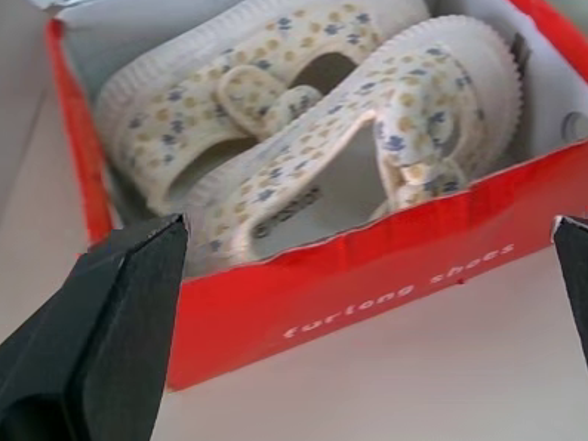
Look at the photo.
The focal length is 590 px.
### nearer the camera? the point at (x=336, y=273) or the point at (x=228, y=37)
point at (x=336, y=273)

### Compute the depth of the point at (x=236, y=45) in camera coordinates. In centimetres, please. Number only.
26.5

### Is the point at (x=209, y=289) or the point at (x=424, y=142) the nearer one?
point at (x=209, y=289)

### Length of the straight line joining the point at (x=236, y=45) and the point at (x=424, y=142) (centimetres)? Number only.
10.8

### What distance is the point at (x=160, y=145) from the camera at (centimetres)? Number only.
24.9

